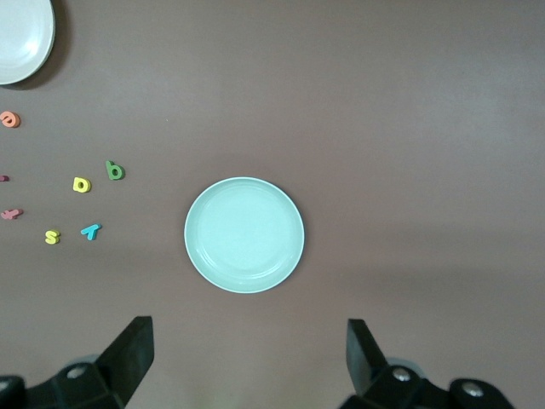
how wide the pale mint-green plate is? 199 millimetres
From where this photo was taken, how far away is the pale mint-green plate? 564 millimetres
